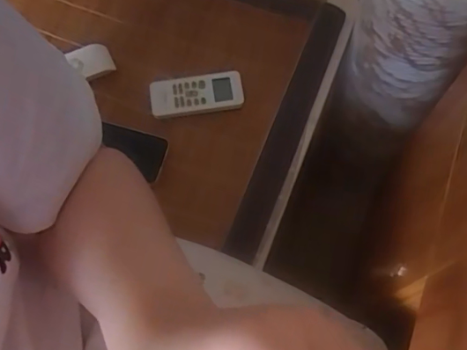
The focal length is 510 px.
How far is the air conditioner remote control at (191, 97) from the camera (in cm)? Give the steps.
Edges: (149, 101), (242, 89)
Real span across the view ≈ 13.4 cm
Span in pixels = sqrt((242 - 149)^2 + (101 - 89)^2) = 94 px
Distance from the camera = focal length * real span / span in pixels = 510 * 13.4 / 94 = 72.7 cm
